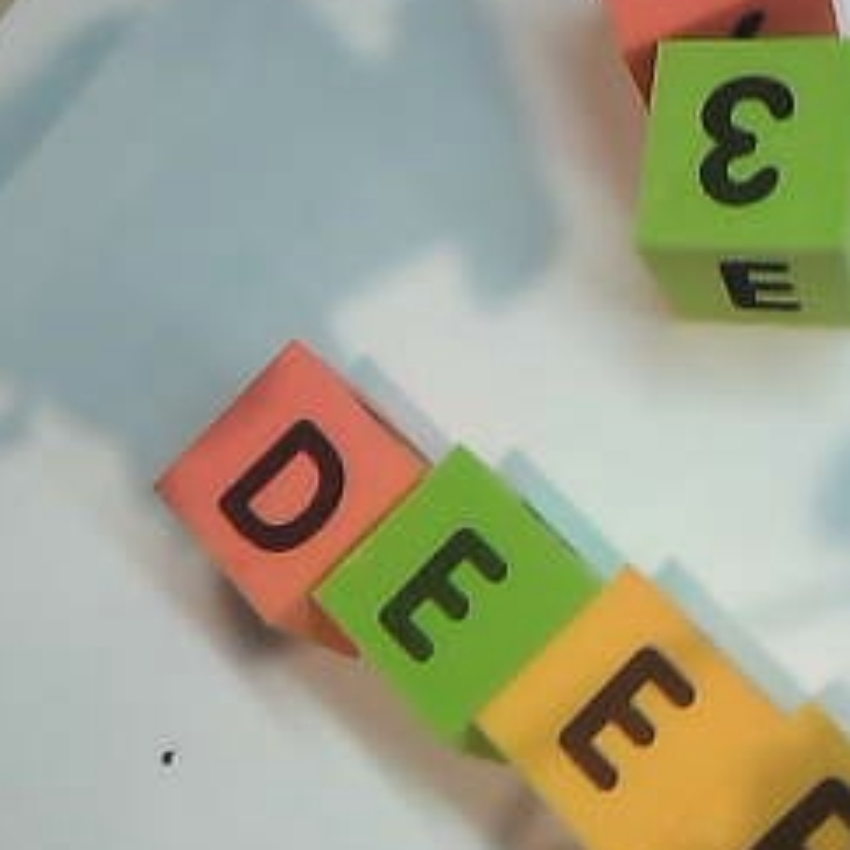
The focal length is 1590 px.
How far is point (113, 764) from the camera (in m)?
0.437
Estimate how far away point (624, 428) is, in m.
0.413
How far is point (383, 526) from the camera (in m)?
0.372
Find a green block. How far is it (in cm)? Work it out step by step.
Location: (767, 127)
Edges: (755, 319), (767, 39)
Apparent span = √((767 − 755)² + (319 − 39)²) = 280 px
Real span ≈ 6.6 cm
Distance = focal length × real span / apparent span = 1590 × 6.6 / 280 = 37.5 cm
